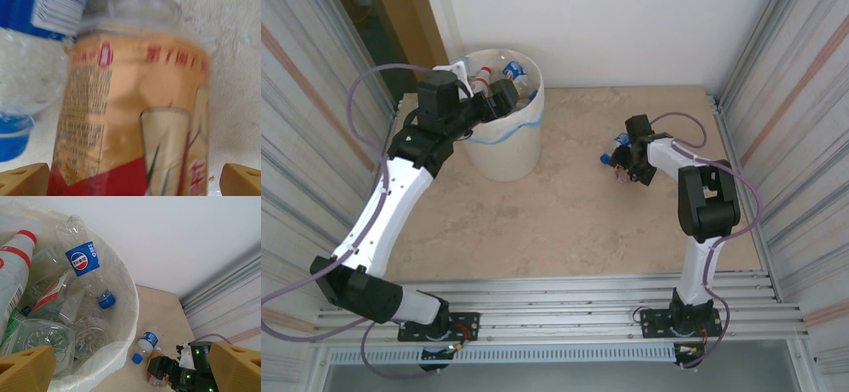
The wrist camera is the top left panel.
Q1. lateral delta fingertips to the blue-labelled bottle at (17, 59)
I need it in cm. A rough figure will do.
A1. Measured sideways from the fingers, the position of the blue-labelled bottle at (17, 59) is 5 cm left.

Q2. Work out how far the blue-labelled bottle at (17, 59) is from the camera's viewpoint. I need it in cm. A rough figure will do.
A2. Measured from the camera, the blue-labelled bottle at (17, 59) is 8 cm away.

